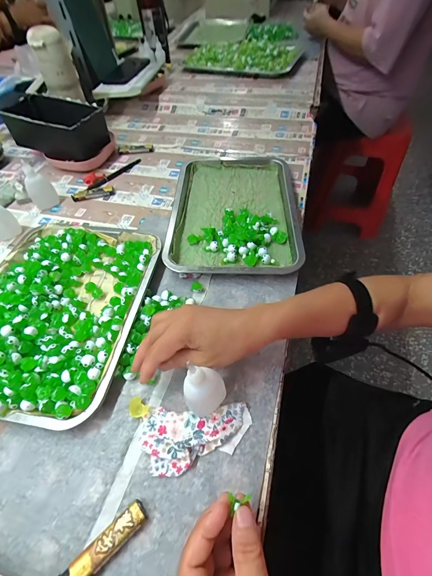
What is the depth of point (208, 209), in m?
0.496
